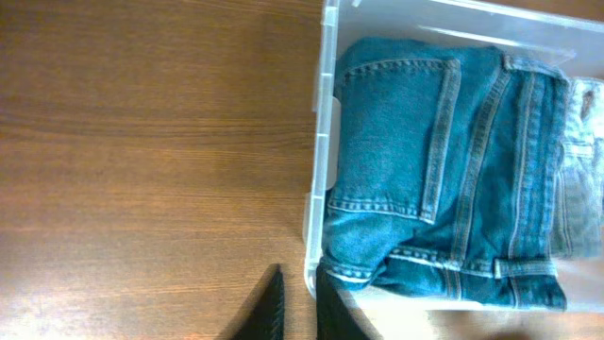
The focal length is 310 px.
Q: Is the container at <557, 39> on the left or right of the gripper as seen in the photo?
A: Right.
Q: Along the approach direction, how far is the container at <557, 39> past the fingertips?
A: 6.4 inches.
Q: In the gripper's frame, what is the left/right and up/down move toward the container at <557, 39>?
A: Right by 7.0 inches and up by 2.4 inches.
